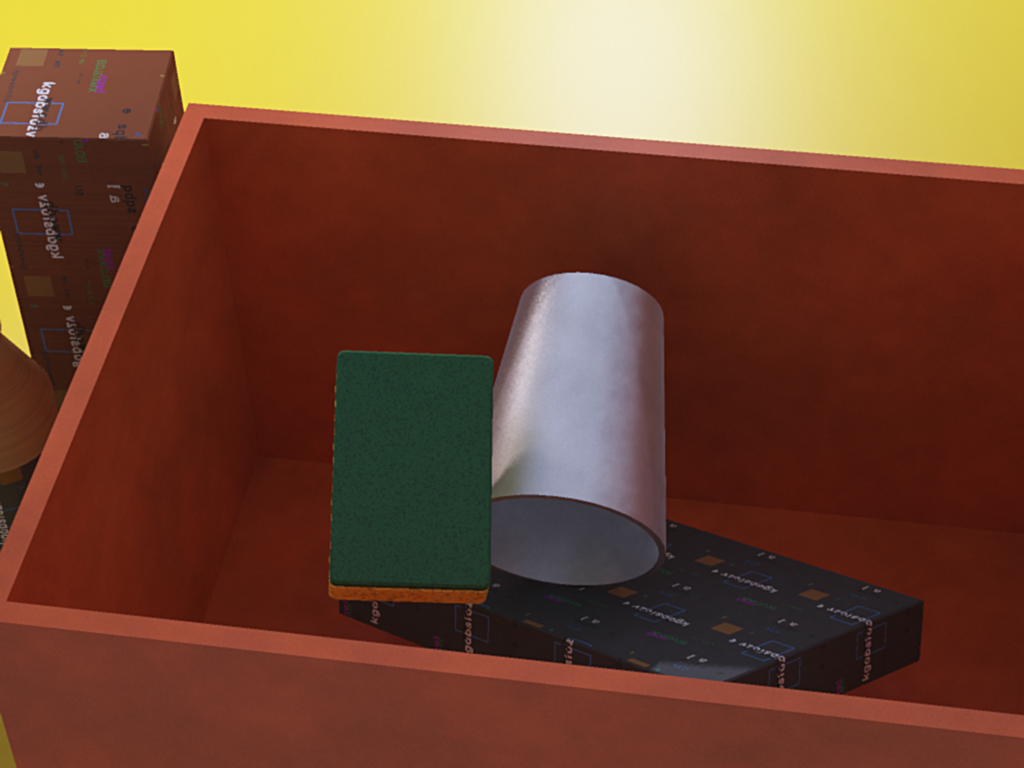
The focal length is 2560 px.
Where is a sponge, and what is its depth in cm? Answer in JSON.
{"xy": [412, 478], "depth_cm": 100.1}
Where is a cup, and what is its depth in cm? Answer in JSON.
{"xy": [580, 436], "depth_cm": 103.2}
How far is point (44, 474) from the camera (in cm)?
97.9
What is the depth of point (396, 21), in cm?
153.8
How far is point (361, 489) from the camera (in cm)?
99.8
